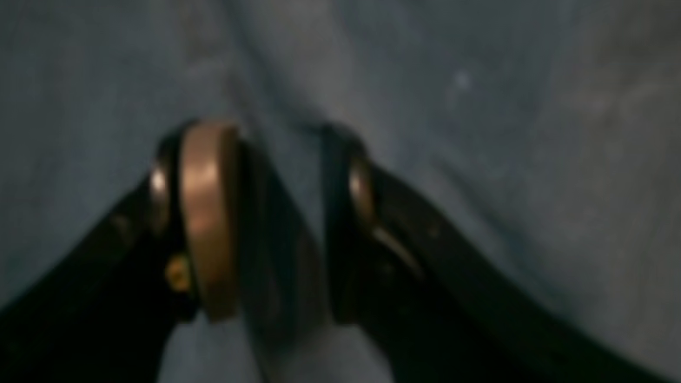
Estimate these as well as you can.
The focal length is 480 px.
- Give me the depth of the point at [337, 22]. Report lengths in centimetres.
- about 12.1 cm
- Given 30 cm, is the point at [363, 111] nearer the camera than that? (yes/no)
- yes
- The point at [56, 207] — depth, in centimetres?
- about 13.1 cm
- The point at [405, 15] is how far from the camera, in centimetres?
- about 12.0 cm
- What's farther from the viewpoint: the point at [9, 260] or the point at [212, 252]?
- the point at [9, 260]
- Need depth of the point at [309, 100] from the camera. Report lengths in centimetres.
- about 12.5 cm
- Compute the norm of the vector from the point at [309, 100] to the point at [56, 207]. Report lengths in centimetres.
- about 8.1 cm
